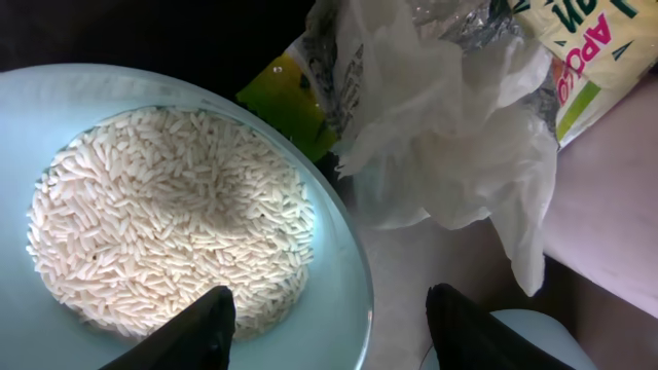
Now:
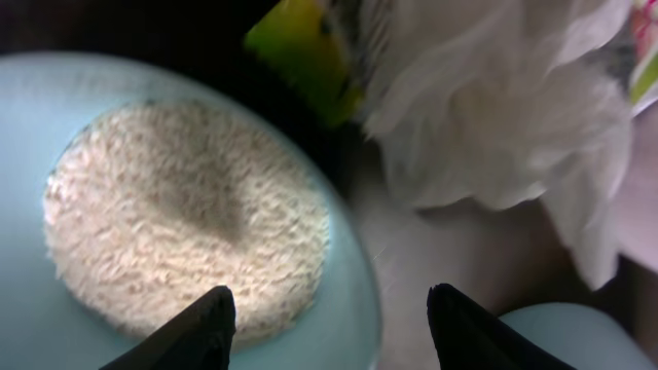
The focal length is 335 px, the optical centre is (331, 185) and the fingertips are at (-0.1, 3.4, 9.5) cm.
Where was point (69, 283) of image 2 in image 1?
[47, 279]
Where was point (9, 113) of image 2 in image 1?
[9, 120]
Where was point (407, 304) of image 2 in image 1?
[386, 307]
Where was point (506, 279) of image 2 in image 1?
[466, 287]
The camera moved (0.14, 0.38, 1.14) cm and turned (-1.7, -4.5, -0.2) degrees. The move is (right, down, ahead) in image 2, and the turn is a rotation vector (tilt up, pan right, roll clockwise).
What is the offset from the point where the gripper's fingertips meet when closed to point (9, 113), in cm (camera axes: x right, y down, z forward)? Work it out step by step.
Same point in image 1: (9, 120)
Lens distortion: small
Without the rotation = (9, 120) rotated by (1.7, 4.5, 0.2) degrees = (55, 113)
Disparity in x = 55 − 9 = 46 px
Pixels from centre = 55 − 331 = -276 px
Depth = (focal length × move right − pixels from centre × move ahead) / disparity = (335 × 0.14 − (-276) × 1.14) / 46 = (46.9 − (-314.64)) / 46 = 361.54 / 46 = 7.9 cm
Right of the camera = (x − centre x) × depth / focal length = (9 − 331) × 7.9 / 335 = -7.6 cm
Down from the camera = (y − centre y) × depth / focal length = (113 − 185) × 7.9 / 335 = -1.7 cm
From the fingertips = (right, down, depth) − fingertips = (-7.6, -1.7, 7.9) − (-0.1, 3.4, 9.5) = (-7.5, -5.1, -1.6) cm
Between the fingers? no
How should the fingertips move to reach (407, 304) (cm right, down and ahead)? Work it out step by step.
Same point in image 1: (386, 307)
Lens distortion: small
Without the rotation = (386, 307) rotated by (1.7, 4.5, 0.2) degrees = (412, 298)
Disparity in y = 298 − 304 = -6 px, too small to triangulate
Estimated depth ≈ 13.2 cm
Right of the camera = (x − centre x) × depth / focal length = (407 − 331) × 13.2 / 335 = 3.0 cm
Down from the camera = (y − centre y) × depth / focal length = (304 − 185) × 13.2 / 335 = 4.7 cm
From the fingertips = (right, down, depth) − fingertips = (3.0, 4.7, 13.2) − (-0.1, 3.4, 9.5) = (3.1, 1.3, 3.7) cm
Between the fingers? no
